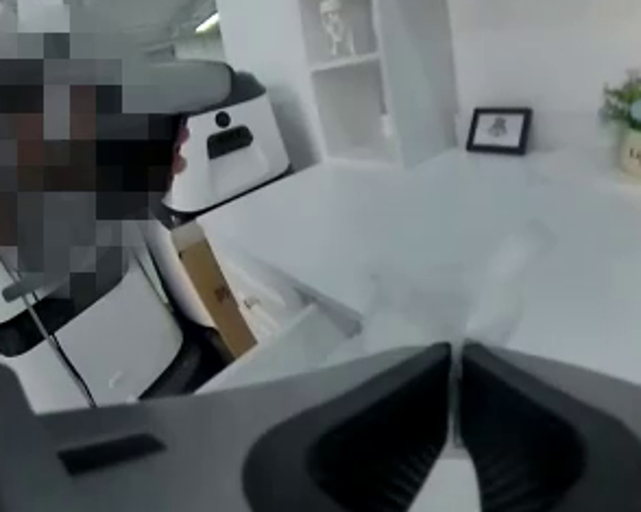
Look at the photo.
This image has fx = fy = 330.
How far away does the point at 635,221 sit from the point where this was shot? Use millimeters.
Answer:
294
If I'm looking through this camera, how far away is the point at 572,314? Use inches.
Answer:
9.6
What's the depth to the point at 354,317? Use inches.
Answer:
14.5
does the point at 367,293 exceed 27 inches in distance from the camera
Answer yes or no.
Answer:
No
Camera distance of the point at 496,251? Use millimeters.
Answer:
359
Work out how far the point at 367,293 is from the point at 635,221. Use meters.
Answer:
0.366
